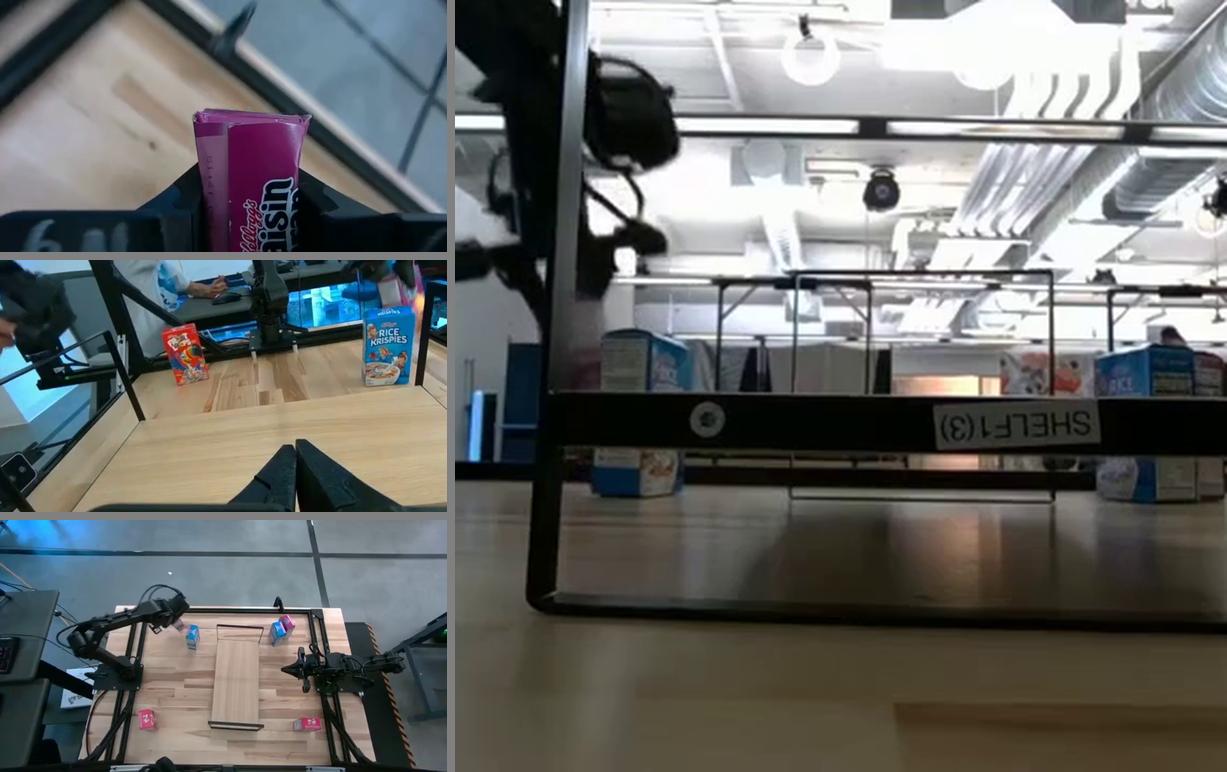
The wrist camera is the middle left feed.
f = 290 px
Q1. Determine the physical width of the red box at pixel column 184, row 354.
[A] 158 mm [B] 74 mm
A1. B

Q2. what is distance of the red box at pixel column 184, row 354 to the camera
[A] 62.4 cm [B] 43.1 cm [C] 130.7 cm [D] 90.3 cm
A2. A

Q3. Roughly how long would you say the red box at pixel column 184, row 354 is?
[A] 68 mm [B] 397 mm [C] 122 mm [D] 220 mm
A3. C

